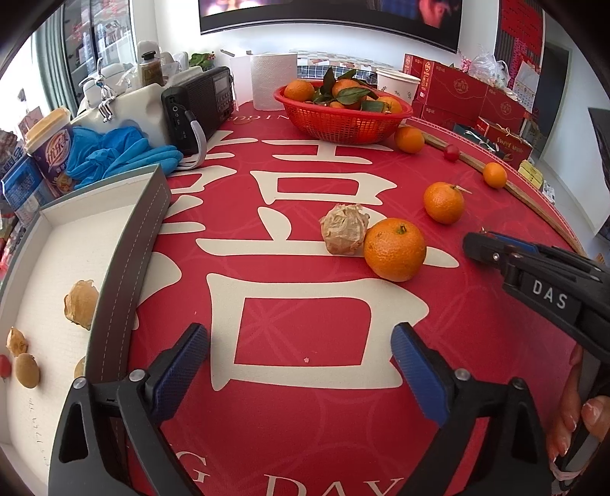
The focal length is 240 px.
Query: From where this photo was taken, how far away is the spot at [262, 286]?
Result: About 5.2 inches
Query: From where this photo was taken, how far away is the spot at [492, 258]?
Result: About 4.3 inches
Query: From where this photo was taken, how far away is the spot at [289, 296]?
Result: About 5.1 inches
